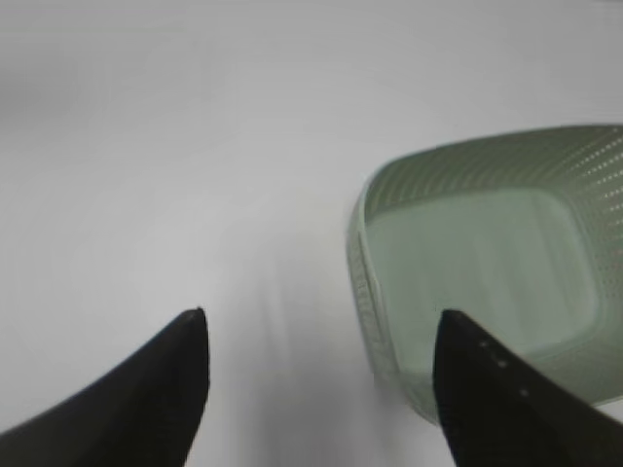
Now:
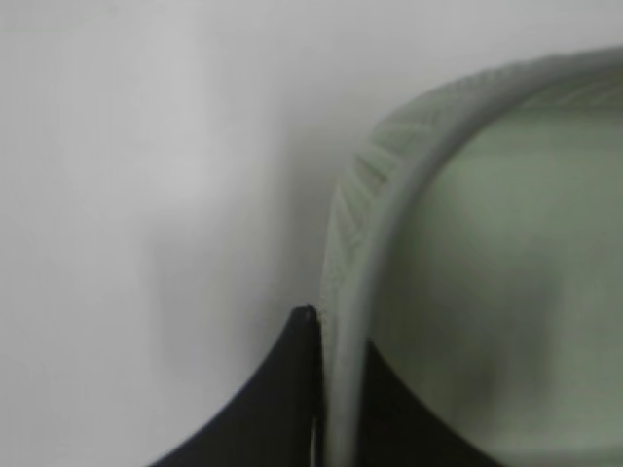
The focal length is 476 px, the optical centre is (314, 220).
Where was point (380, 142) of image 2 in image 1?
[367, 231]
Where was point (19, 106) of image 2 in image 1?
[168, 239]
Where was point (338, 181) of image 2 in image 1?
[347, 257]
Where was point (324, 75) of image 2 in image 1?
[330, 202]
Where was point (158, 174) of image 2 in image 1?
[245, 267]
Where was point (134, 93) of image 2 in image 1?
[230, 224]
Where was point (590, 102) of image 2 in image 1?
[468, 194]
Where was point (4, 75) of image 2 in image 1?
[160, 224]
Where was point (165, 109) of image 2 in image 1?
[247, 230]
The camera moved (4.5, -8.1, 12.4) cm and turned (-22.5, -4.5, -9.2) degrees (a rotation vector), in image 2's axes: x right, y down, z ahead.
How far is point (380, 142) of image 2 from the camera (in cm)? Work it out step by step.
Match in image 1: (367, 231)
Lens distortion: small
With the camera's turn undone = (367, 231) rotated by (22.5, 4.5, 9.2) degrees = (424, 48)
Shift in y = 48 − 142 = -94 px
Pixels from centre = 48 − 220 = -172 px
Depth = (focal length × move down − pixels from centre × move ahead) / shift = (476 × (-8.1) − (-172) × 12.4) / (-94) = (-3855.6 − (-2132.8)) / (-94) = -1722.8 / (-94) = 18.3 cm
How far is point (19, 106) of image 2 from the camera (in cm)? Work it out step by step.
Match in image 1: (168, 239)
Lens distortion: small
With the camera's turn undone = (168, 239) rotated by (22.5, 4.5, 9.2) degrees = (214, 24)
Shift in x = 214 − 19 = 195 px
Pixels from centre = 214 − 314 = -100 px
Depth = (focal length × move right − pixels from centre × move ahead) / shift = (476 × 4.5 − (-100) × 12.4) / 195 = (2142 − (-1240)) / 195 = 3382 / 195 = 17.3 cm
